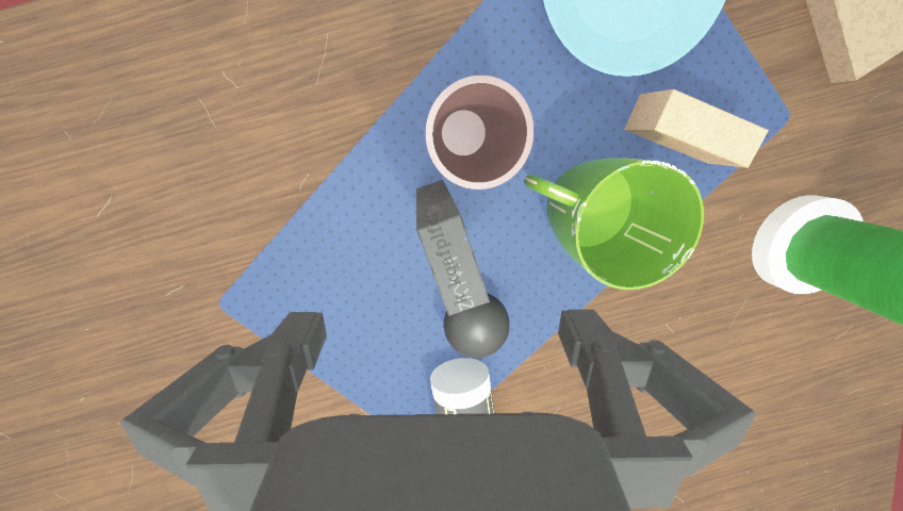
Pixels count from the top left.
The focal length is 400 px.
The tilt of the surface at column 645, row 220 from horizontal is 83 deg.
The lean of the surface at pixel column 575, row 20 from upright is 69 deg.
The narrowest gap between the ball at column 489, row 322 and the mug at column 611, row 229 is 7 cm.
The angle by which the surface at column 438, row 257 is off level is 0 deg.
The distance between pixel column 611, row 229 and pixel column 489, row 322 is 14 cm.
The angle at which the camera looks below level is 72 deg.
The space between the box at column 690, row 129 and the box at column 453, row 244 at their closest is 16 cm.
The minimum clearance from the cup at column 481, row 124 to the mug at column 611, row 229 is 2 cm.
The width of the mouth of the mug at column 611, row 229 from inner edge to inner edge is 8 cm.
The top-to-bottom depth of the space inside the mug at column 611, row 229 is 8 cm.
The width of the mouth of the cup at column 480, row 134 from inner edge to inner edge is 6 cm.
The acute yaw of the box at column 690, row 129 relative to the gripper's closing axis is 19 deg.
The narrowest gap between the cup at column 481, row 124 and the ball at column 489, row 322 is 10 cm.
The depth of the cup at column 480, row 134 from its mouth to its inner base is 9 cm.
